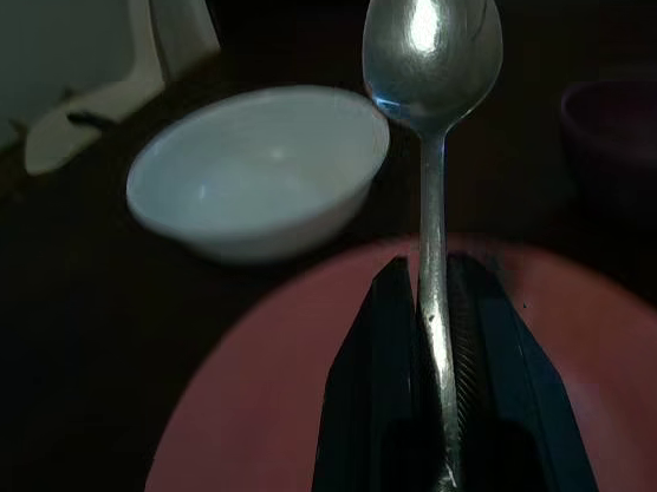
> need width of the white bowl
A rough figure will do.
About 140 mm
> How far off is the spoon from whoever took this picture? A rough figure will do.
About 121 mm
